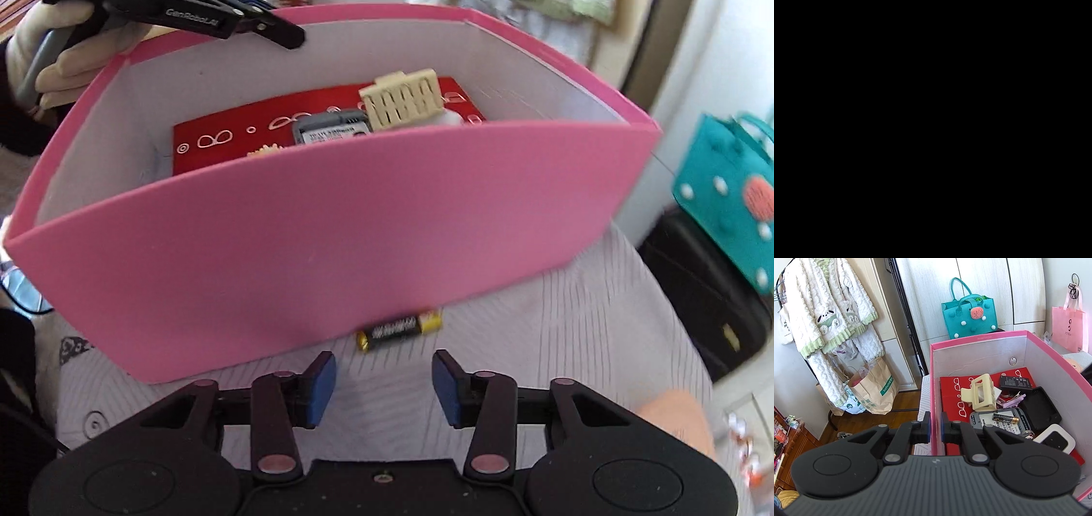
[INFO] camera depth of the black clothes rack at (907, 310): 90 cm
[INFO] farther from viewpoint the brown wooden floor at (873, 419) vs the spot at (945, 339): the brown wooden floor at (873, 419)
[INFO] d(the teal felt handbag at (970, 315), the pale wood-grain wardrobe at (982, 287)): 29 cm
